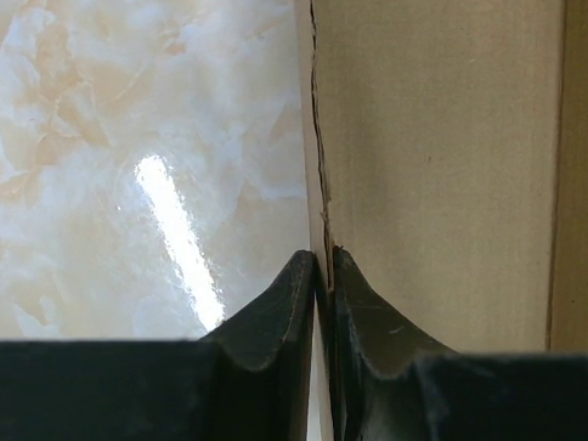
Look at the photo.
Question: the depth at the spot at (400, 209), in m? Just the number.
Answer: 0.163

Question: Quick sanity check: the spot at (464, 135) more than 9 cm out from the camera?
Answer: Yes.

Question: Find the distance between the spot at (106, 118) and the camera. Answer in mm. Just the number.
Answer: 173

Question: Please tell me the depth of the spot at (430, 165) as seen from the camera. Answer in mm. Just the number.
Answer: 158

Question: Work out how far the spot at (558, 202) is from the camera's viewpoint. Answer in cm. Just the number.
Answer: 15.7

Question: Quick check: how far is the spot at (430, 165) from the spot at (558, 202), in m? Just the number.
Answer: 0.046

